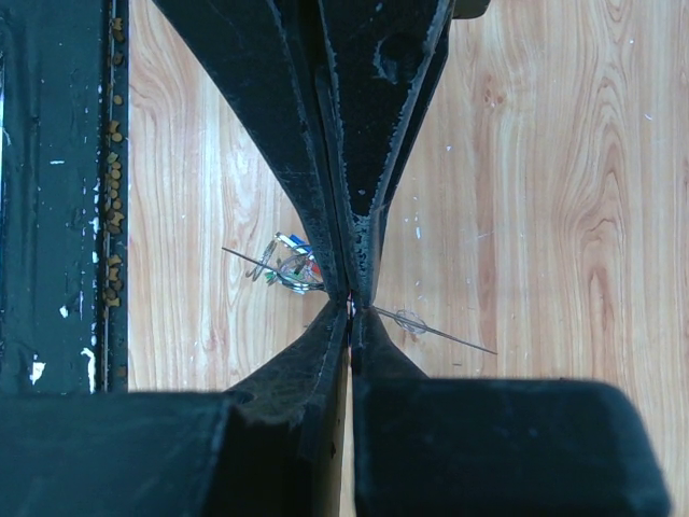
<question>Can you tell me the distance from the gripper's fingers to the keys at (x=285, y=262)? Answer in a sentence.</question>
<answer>Right now, the keys at (x=285, y=262) is 7.9 inches from the gripper tips.</answer>
